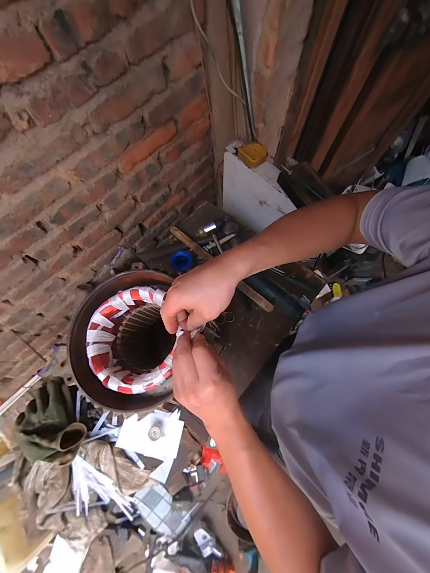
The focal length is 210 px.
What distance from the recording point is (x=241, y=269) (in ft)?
0.879

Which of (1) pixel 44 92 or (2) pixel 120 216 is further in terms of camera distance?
(2) pixel 120 216

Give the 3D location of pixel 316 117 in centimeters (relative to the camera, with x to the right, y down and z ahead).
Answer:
(36.0, -59.6, 75.2)

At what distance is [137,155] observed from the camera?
2.097ft

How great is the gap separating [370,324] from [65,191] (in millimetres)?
722

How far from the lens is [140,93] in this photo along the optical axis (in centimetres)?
52.7

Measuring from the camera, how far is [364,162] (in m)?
1.164

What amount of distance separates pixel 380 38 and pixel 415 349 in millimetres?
799

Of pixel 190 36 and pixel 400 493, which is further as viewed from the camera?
pixel 190 36

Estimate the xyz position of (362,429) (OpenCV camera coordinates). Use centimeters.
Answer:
(16.7, 16.3, 24.1)

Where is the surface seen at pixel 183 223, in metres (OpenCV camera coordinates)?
(-0.106, -0.214, 0.723)

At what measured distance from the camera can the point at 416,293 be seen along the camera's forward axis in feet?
0.823

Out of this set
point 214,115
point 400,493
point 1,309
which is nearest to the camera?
point 400,493

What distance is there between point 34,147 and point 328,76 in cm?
79.0

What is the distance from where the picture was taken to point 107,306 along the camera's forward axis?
14.50 inches

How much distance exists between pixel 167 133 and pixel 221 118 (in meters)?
0.223

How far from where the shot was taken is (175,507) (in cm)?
114.1

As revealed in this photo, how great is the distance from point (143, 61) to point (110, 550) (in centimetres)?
201.2

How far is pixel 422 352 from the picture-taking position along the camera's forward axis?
205 millimetres

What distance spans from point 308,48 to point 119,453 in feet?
3.910

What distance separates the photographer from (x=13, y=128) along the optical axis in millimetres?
409

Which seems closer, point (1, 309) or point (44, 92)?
point (44, 92)

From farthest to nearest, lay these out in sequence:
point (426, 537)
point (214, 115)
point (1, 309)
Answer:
point (214, 115) > point (1, 309) > point (426, 537)
